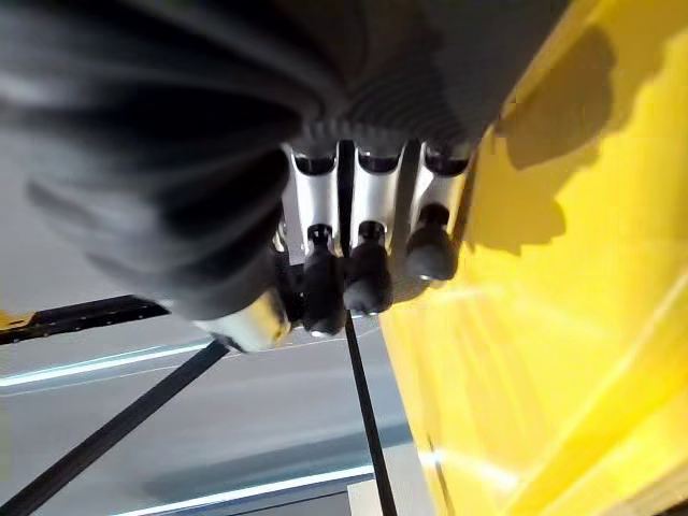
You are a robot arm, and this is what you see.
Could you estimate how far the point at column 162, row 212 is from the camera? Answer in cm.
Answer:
5.8 cm
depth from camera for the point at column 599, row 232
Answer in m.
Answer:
0.099 m
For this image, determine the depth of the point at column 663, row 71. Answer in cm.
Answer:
7.5 cm
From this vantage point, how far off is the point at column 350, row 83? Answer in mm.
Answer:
67 mm
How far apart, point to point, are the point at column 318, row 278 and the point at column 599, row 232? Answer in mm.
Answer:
84 mm
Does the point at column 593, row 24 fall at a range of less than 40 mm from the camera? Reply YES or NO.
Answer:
NO
